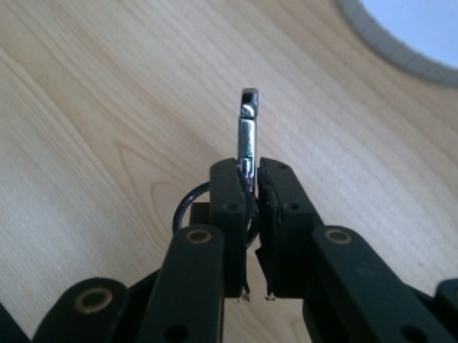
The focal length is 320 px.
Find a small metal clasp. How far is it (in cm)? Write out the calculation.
Location: (247, 134)
Opposite edges: (246, 183), (248, 88)
Size in the image = √((248 - 246)² + (183 - 88)²) = 95 px
Actual size ≈ 2.9 cm
Distance from the camera = focal length · actual size / size in the image = 320 · 2.9 / 95 = 9.8 cm
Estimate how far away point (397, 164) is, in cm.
16.8
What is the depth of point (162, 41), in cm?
18.1
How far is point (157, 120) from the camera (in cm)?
17.5
